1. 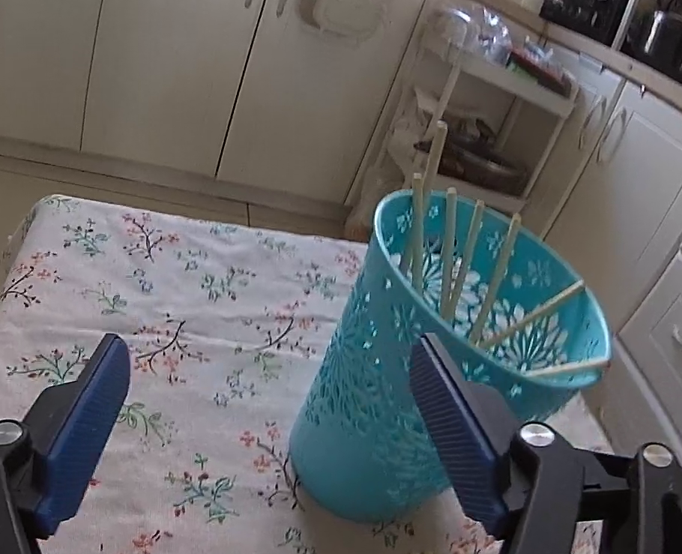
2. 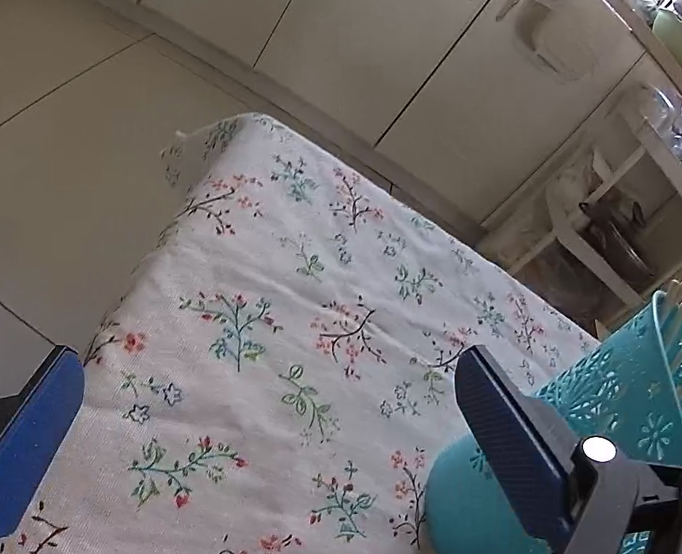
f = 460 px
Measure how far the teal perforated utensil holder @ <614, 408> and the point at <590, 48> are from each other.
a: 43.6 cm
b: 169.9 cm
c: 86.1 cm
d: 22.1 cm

c

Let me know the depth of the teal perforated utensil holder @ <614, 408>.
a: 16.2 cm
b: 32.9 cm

a

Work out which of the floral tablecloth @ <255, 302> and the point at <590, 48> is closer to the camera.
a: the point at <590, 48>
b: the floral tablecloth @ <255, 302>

b

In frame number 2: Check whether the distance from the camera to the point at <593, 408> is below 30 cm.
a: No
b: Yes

b

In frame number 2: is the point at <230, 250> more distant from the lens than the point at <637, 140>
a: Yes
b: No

b

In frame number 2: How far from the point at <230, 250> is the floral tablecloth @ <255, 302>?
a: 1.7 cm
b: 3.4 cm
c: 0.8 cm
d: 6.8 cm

b

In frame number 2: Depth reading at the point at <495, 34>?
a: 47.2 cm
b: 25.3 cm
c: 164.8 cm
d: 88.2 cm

d

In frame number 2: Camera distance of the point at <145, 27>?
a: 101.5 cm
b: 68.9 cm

a

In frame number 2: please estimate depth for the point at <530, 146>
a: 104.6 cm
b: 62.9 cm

a

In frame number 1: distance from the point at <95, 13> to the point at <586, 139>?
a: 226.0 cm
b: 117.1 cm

b

